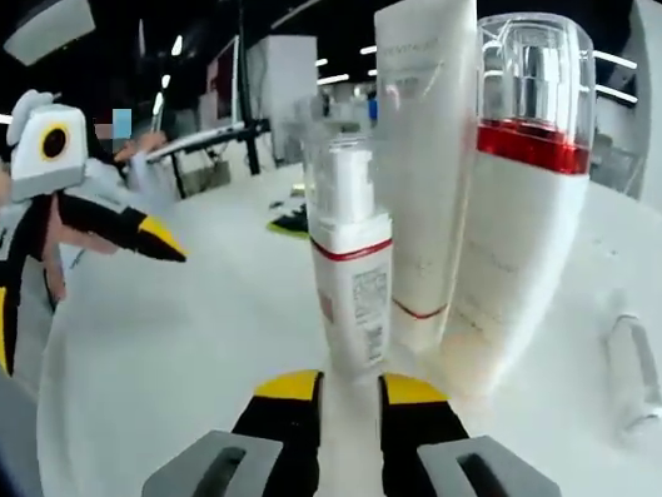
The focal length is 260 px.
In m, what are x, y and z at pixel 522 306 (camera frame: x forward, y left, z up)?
(0.073, -0.066, -0.020)

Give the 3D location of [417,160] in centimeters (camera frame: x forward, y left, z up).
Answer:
(9.7, -3.4, 3.5)

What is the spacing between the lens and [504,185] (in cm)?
6.6

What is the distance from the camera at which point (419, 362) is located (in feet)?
0.447

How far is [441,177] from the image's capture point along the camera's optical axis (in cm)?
9.2

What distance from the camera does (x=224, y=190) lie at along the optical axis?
0.532 metres

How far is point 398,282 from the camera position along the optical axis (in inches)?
5.16

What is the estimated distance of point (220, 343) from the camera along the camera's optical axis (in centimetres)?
16.4

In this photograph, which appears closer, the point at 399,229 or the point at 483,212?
the point at 483,212

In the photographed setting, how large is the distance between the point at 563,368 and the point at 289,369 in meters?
0.172

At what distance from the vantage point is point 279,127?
4129mm

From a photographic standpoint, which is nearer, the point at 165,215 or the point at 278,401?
the point at 278,401

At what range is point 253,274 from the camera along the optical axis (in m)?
0.236

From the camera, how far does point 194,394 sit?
0.414 ft

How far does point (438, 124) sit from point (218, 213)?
0.391 meters

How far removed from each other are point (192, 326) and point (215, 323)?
0.022 meters

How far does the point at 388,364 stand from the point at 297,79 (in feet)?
16.214

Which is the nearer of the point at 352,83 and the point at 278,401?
the point at 278,401

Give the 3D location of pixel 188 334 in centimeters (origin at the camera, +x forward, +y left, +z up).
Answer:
(17.1, 10.8, -6.4)

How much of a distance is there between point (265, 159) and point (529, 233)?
2093 mm

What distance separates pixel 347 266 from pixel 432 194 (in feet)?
0.144

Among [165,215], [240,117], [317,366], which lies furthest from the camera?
[240,117]

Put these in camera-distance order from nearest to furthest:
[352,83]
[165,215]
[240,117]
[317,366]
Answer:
[317,366]
[165,215]
[240,117]
[352,83]
